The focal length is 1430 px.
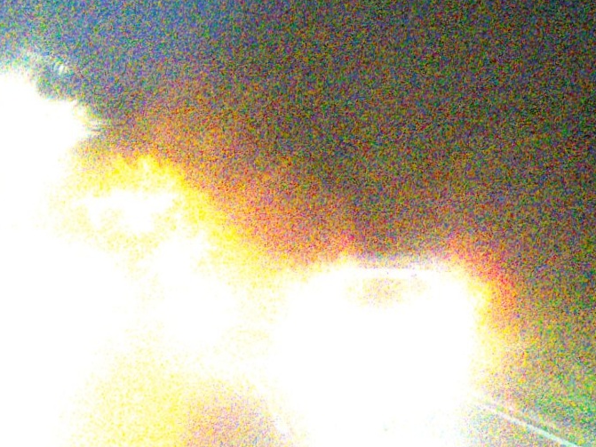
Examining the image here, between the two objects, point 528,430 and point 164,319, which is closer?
point 528,430

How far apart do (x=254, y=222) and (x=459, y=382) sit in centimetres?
291

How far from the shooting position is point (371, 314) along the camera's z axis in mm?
16249

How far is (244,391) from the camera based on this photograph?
52.9ft

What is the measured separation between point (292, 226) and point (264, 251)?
428mm

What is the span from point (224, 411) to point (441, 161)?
3.65 m

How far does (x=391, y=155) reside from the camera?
1633cm

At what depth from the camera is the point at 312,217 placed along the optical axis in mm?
16298

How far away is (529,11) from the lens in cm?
3830

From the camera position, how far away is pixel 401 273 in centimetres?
1643

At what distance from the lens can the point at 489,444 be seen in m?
16.2

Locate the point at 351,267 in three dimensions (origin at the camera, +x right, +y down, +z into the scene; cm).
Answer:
(61, 48, 1640)

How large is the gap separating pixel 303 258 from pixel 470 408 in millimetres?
2500

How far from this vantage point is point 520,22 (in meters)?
38.2

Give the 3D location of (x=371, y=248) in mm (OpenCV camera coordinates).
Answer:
(833, 274, 16389)

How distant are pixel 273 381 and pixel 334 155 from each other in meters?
2.54

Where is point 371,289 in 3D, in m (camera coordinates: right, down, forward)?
(0.83, 0.72, 16.30)

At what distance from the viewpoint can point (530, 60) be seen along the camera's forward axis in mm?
38067

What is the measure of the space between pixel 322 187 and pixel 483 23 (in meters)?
23.1
